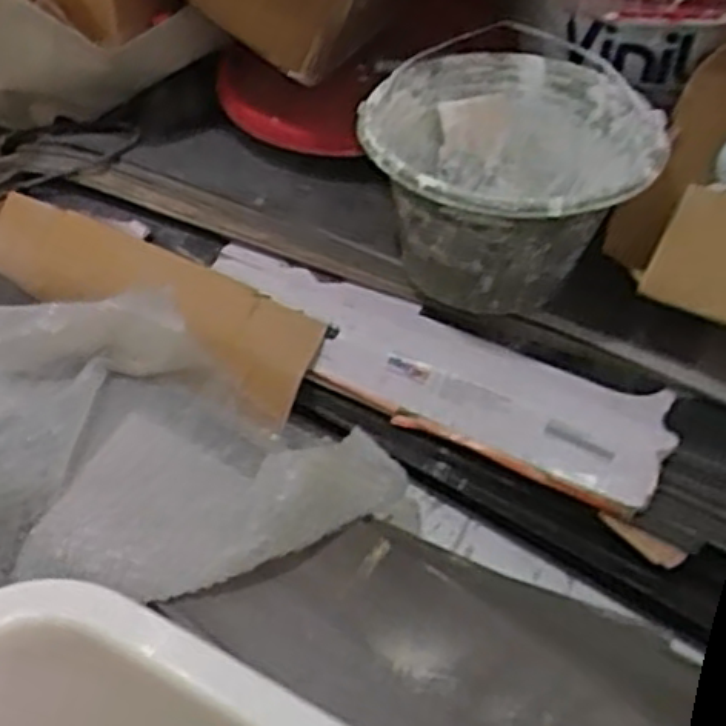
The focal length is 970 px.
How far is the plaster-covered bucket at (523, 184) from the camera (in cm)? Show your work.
Edge pixels: (357, 139), (668, 139)
True size ≈ 28.0 cm
Size in pixels = 668 − 357 = 311 px
Distance = focal length × true size ÷ size in pixels = 970 × 28.0 ÷ 311 = 87.3 cm
